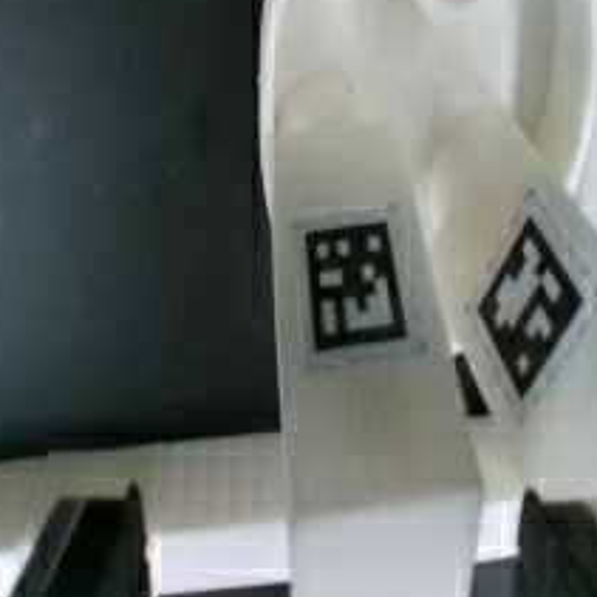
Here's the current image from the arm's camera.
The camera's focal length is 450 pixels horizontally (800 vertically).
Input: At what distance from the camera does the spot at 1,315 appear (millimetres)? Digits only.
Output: 174
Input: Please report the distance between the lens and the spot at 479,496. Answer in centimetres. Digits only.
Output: 8.3
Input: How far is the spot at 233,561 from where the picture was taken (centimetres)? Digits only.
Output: 18.0
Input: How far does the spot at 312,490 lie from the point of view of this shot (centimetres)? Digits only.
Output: 8.3
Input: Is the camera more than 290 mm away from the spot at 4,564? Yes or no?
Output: No.
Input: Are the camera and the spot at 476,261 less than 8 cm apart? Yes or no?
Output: No.
